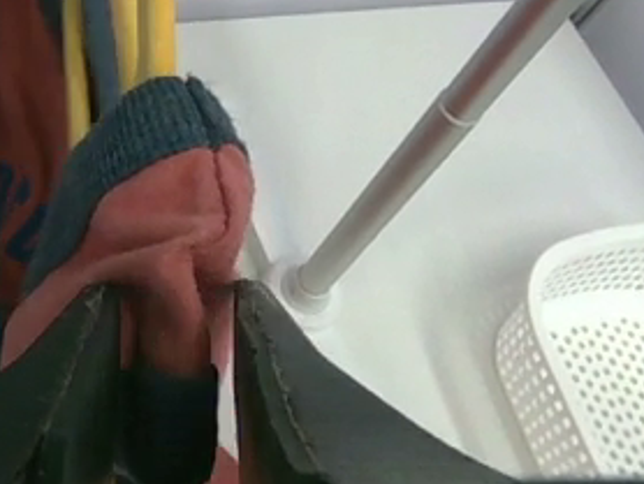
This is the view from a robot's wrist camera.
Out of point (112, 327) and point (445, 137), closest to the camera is point (112, 327).
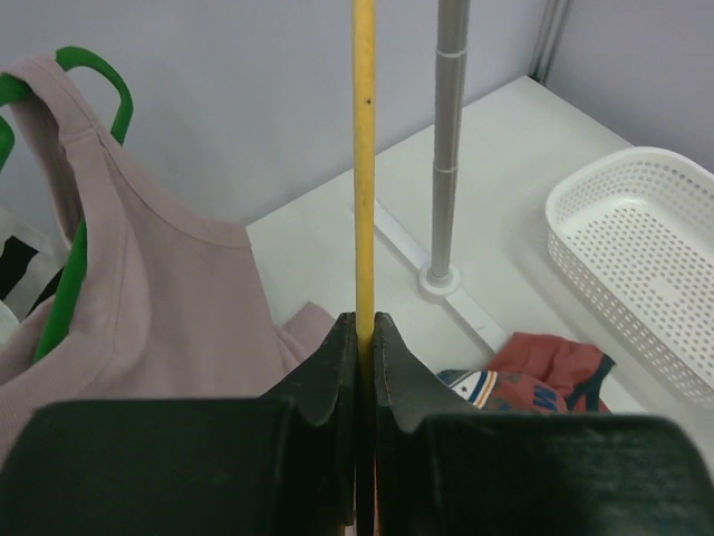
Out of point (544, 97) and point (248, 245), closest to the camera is point (248, 245).
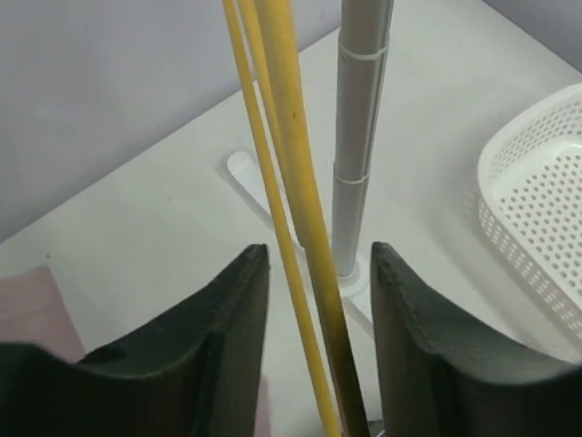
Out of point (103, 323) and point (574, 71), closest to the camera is point (103, 323).
